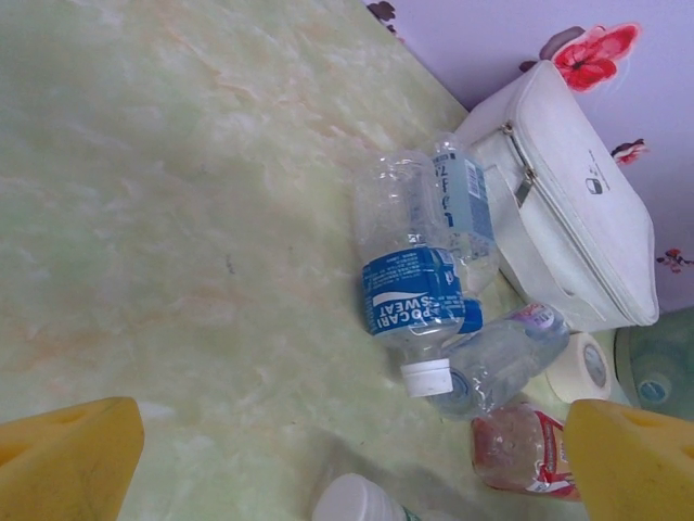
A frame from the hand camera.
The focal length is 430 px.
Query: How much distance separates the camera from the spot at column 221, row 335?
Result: ~23 cm
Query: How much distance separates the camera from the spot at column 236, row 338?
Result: ~23 cm
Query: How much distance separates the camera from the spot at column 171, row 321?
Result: ~22 cm
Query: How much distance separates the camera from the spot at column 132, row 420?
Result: ~9 cm
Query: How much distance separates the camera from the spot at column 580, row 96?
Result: ~52 cm
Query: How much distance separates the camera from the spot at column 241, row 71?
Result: ~30 cm
